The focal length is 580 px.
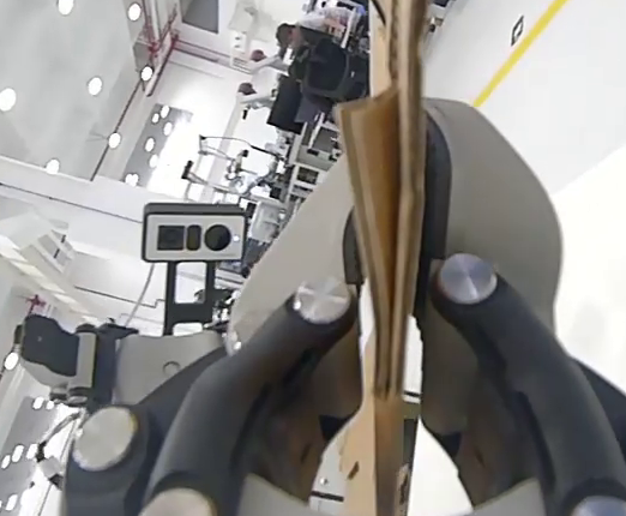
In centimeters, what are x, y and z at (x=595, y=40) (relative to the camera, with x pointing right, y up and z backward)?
(81.0, 62.7, -149.3)

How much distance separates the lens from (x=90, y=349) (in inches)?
12.51

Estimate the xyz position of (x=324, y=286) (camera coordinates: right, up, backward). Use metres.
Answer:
(0.001, -0.004, -0.090)

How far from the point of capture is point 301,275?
10.2 cm

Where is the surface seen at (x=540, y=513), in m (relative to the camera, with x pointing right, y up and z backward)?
(0.024, -0.027, -0.064)

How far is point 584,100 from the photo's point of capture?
151.6 cm

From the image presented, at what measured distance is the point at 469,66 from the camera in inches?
95.42

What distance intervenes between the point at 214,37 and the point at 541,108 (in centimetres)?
497.0

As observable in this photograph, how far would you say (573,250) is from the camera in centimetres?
45.1

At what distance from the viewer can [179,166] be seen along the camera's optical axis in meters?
6.483

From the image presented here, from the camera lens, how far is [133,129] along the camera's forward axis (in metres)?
6.449

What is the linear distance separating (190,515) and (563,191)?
47.4cm

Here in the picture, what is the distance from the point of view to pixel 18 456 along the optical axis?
23.553 ft

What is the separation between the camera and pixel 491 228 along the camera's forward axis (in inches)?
3.81
